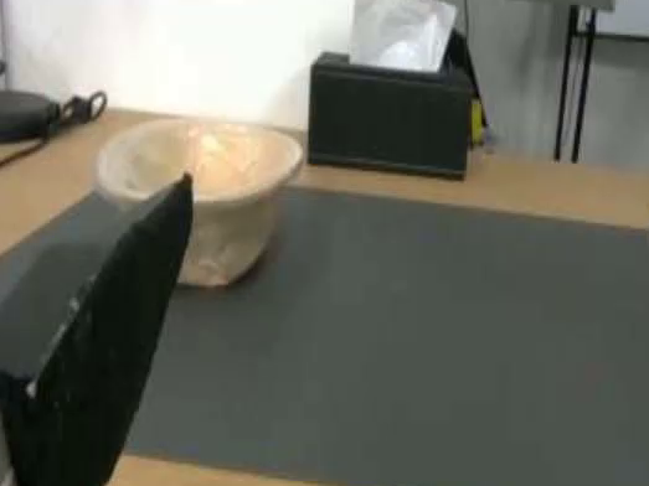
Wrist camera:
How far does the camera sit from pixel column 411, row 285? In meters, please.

The depth is 0.492 meters.

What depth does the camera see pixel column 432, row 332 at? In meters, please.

About 0.435 meters from the camera.

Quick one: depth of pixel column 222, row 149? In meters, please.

0.563 meters, roughly.

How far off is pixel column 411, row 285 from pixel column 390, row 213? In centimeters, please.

Estimated: 13.6 centimeters.

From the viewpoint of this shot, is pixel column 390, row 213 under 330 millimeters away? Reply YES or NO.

NO

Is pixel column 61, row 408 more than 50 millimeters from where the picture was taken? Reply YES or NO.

YES

